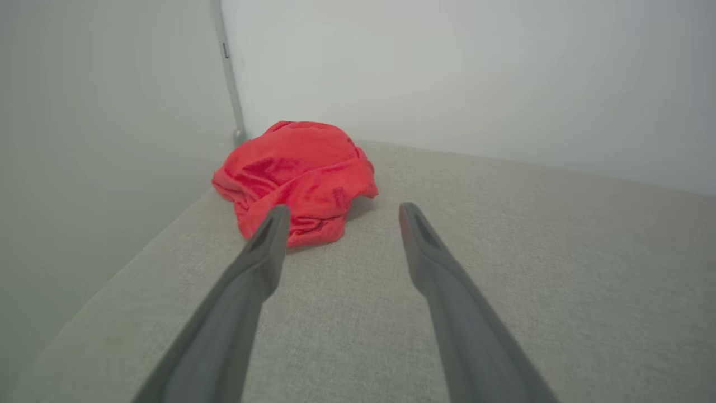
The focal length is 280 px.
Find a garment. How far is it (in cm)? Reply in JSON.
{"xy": [296, 173], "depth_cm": 30.1}
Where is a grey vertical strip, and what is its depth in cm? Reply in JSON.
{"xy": [229, 73], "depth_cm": 70.6}
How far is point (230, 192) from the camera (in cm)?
33.2
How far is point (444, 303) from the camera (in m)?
0.066
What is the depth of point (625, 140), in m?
0.553
